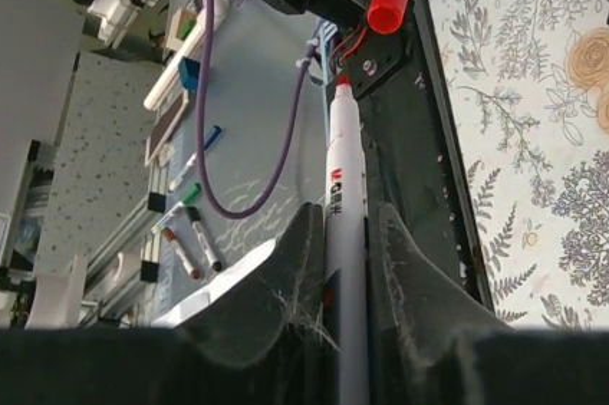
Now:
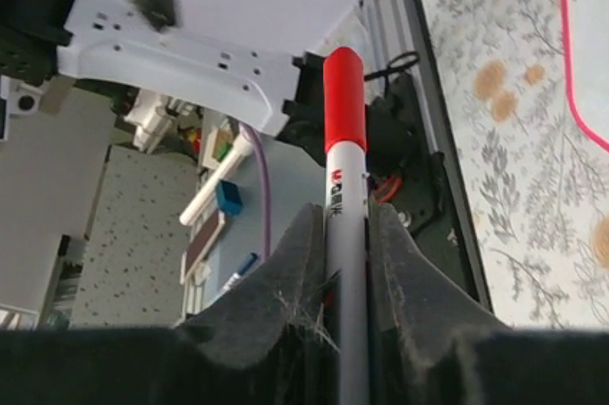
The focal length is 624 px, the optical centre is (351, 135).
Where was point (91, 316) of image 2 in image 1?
[64, 220]
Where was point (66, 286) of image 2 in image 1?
[38, 193]
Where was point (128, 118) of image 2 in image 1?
[91, 9]
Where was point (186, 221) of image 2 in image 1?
[150, 105]
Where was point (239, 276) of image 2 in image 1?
[202, 151]
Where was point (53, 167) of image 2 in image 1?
[20, 71]
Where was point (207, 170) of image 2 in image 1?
[171, 52]
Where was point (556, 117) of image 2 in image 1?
out of view
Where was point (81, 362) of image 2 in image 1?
on the gripper
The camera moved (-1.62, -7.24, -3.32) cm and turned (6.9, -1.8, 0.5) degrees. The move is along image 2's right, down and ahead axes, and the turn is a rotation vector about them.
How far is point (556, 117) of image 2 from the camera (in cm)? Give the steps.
Match in image 1: out of view, so can't triangulate
Depth by eye ~ 49.4 cm
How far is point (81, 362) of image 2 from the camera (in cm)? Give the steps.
Match in image 1: it moves with the camera, so can't triangulate
Depth by eye ~ 3.2 cm
